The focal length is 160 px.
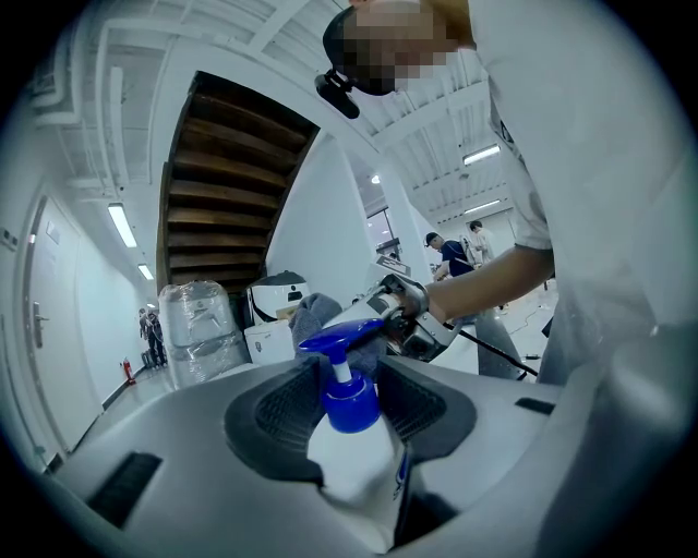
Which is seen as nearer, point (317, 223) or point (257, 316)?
point (257, 316)

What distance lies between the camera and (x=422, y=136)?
1705mm

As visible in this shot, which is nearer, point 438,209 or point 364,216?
point 364,216

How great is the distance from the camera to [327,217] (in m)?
1.514

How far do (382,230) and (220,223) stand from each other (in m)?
4.261

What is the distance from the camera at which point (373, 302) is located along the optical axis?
167 millimetres

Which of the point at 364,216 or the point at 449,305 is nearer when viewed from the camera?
the point at 449,305

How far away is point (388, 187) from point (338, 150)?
0.829 meters

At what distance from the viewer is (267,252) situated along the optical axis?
82.53 inches

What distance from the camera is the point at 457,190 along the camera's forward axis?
3.214 meters

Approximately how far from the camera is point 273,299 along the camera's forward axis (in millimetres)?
1285

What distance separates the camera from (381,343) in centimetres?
15.0

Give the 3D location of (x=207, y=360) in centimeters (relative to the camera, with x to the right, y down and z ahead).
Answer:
(-93.5, 57.3, 81.5)

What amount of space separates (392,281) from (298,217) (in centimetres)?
182.2

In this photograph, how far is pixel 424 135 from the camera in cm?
168.0

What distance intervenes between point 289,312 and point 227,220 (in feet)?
4.016

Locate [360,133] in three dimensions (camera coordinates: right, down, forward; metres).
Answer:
(0.126, -1.471, 1.389)

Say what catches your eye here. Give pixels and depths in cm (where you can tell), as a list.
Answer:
- soap dispenser [352,459]
- blue nozzle [340,339]
- cloth [313,315]: 15.1 cm
